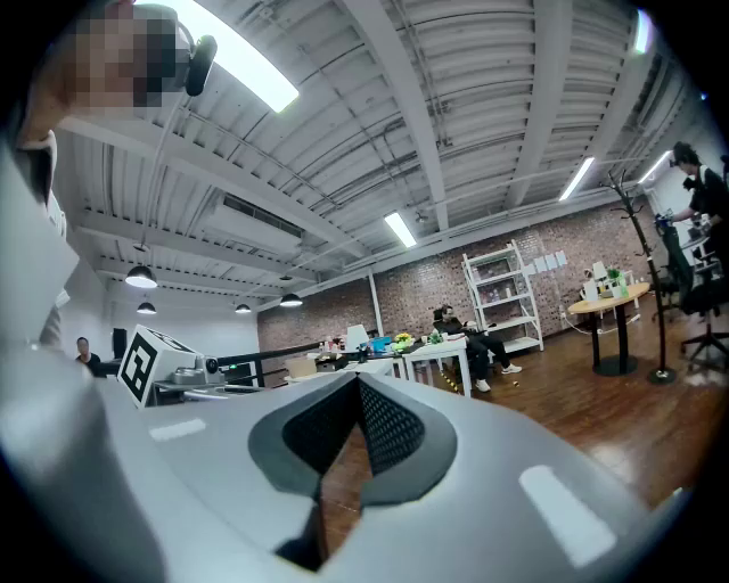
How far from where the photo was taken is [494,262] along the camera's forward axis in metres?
3.056

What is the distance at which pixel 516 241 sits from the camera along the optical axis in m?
2.887

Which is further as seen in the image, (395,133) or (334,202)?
(334,202)

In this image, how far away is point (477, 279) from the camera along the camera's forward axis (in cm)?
276.5

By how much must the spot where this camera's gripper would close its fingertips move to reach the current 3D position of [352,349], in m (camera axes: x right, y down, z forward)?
(-0.093, 0.719, 1.933)

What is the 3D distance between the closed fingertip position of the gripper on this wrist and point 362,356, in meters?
1.634

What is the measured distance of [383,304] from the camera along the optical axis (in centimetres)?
419.1

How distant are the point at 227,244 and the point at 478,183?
15.848ft

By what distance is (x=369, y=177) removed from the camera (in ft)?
7.018

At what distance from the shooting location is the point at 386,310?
13.534ft

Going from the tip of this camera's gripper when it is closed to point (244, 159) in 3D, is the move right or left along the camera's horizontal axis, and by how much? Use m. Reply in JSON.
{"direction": "left", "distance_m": 1.290}

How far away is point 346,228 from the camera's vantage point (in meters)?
3.298

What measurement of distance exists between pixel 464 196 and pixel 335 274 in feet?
12.561

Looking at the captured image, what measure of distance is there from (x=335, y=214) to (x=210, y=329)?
581.9 cm

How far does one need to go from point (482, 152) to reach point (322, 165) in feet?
7.295

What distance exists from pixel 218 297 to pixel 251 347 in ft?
7.644

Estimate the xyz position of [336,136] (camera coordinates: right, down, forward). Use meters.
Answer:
(-0.256, -1.607, 1.482)

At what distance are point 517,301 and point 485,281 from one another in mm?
1010

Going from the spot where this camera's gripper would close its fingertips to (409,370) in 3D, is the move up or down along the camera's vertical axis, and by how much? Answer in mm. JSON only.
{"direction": "down", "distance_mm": 774}

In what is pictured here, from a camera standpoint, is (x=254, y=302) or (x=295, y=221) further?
(x=254, y=302)

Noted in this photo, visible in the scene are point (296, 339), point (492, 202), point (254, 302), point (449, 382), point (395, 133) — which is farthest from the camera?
point (254, 302)

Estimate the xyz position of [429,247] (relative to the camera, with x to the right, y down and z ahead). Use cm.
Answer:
(161.1, -89.9, 378.2)

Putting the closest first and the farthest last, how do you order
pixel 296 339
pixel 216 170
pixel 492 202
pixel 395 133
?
pixel 216 170
pixel 395 133
pixel 492 202
pixel 296 339

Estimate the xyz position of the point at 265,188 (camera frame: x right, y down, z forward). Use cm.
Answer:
(-117.6, -121.8, 181.2)

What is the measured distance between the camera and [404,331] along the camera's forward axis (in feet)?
12.595

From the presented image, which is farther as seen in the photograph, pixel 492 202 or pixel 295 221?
pixel 492 202

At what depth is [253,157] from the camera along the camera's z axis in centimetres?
145.6
